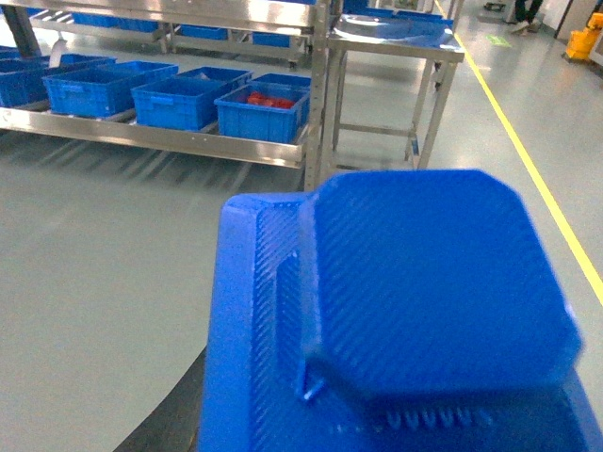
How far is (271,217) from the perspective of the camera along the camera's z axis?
90mm

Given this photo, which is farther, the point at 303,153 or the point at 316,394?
the point at 303,153

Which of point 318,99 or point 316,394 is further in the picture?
point 318,99

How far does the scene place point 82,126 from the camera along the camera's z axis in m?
1.78

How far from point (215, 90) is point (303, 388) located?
6.562 feet

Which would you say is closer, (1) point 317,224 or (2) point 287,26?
(1) point 317,224

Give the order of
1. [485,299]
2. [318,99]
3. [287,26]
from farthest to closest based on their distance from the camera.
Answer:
[318,99] > [287,26] > [485,299]

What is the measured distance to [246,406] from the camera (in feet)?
0.21

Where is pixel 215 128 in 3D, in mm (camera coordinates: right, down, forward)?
(-453, -508, 1807)

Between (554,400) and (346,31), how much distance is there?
1855 mm

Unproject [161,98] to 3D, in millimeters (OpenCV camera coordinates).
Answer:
(-673, -619, 1712)

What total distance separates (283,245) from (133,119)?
2075 mm

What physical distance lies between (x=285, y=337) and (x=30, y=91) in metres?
2.39

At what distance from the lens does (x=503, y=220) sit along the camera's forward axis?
6.5 cm

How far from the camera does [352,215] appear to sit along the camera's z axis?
0.208 feet

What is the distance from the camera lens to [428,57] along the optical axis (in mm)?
1511

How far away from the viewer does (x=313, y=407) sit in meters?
0.06

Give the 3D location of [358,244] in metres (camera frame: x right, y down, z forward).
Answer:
(0.008, 0.002, 0.062)

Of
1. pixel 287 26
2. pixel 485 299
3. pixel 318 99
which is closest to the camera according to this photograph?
pixel 485 299

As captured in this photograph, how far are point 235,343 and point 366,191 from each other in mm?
38

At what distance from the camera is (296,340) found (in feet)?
0.23

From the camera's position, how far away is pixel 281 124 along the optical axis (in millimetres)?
1654
